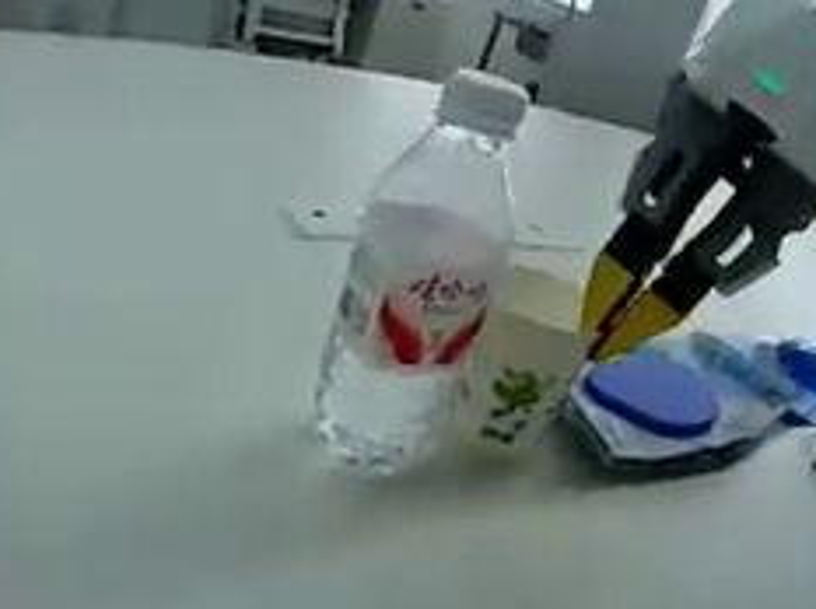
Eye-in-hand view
Imagine wiping the image blank with a sideways stroke beginning at the right border. Does the paper cup vanish ahead of the centre point?
a) yes b) no
a
After mirroring the image top-to-bottom, which would appear higher, the paper cup or the bottle seen at column 439, row 208?
a) the paper cup b) the bottle
a
Looking from the bottom of the picture upward, is the bottle seen at column 439, row 208 seen earlier than the paper cup?
a) yes b) no
b
Would swinging the camera left bring the paper cup closer to the middle of the image?
a) yes b) no
b
